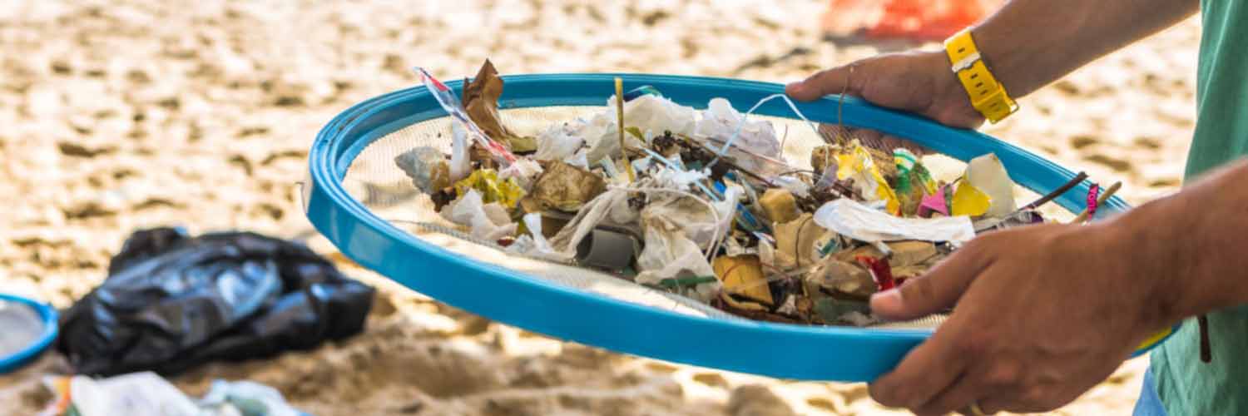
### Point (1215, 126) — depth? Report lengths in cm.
113.9

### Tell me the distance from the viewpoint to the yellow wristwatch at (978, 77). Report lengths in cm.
130.4

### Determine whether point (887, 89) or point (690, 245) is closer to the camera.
point (690, 245)

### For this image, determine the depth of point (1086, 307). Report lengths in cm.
93.8

